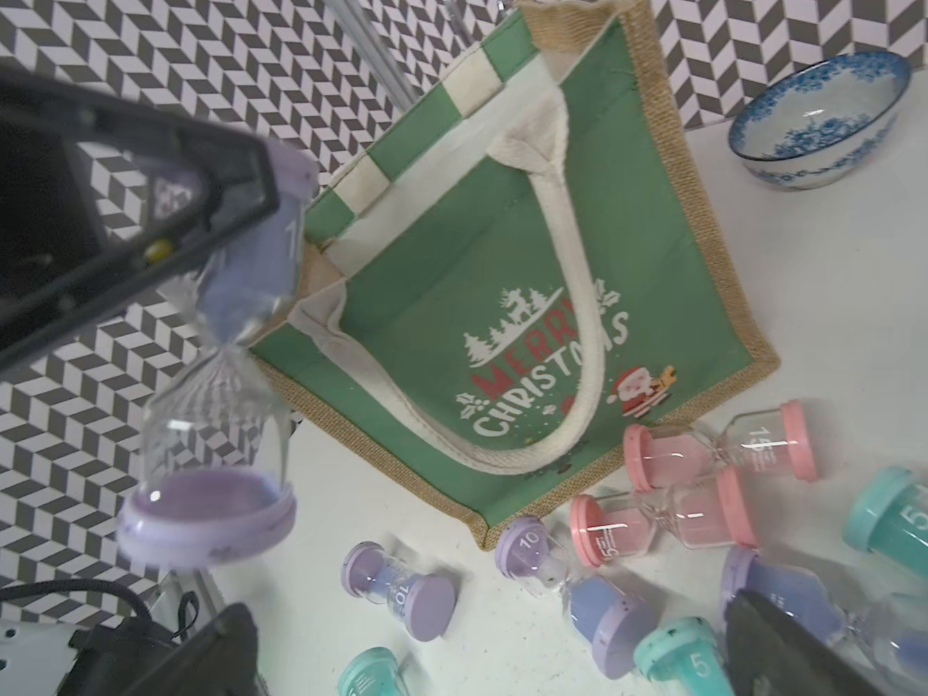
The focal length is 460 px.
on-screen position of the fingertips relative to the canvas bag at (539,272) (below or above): Below
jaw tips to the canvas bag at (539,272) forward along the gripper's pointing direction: 0.174 metres
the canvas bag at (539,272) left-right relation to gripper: Right
